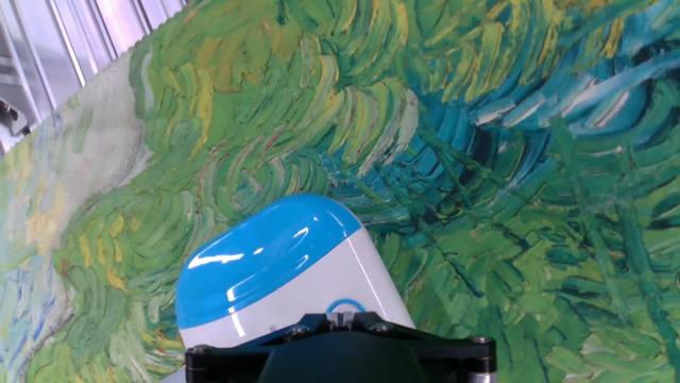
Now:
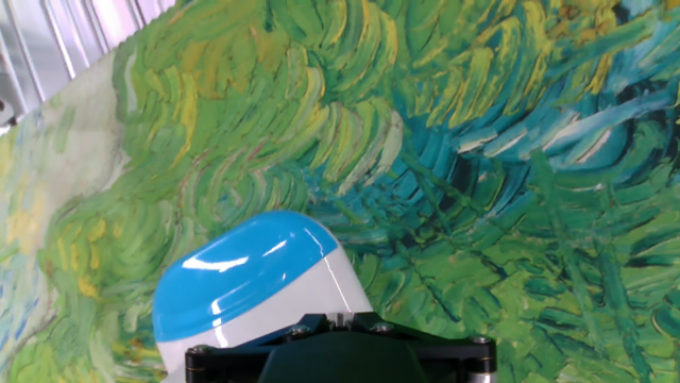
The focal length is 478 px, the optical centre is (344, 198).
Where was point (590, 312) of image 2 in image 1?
[613, 278]
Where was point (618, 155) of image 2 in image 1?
[637, 116]
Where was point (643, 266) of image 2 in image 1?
[665, 228]
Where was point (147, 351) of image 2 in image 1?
[169, 342]
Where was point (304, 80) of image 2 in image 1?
[318, 68]
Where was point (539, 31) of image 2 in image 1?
[547, 3]
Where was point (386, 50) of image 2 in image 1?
[396, 32]
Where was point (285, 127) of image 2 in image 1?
[301, 113]
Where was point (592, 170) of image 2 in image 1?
[612, 133]
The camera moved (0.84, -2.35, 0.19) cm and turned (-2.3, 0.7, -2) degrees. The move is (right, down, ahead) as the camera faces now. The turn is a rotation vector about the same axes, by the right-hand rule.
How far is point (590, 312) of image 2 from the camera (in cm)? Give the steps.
Same point in image 1: (613, 278)
Lens distortion: small
Corrected for the turn = (613, 278) rotated by (2.3, -0.7, 2) degrees = (601, 267)
Disparity in y = 267 − 312 = -45 px
Pixels from centre = 267 − 198 = 69 px
Depth = (focal length × move down − pixels from centre × move ahead) / disparity = (478 × (-2.35) − 69 × 0.19) / (-45) = (-1123.3 − 13.11) / (-45) = -1136.41 / (-45) = 25.3 cm
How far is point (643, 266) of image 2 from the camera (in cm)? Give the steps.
Same point in image 1: (665, 228)
Lens distortion: small
Corrected for the turn = (665, 228) rotated by (2.3, -0.7, 2) degrees = (655, 220)
Disparity in y = 220 − 266 = -46 px
Pixels from centre = 220 − 198 = 22 px
Depth = (focal length × move down − pixels from centre × move ahead) / disparity = (478 × (-2.35) − 22 × 0.19) / (-46) = (-1123.3 − 4.18) / (-46) = -1127.48 / (-46) = 24.5 cm
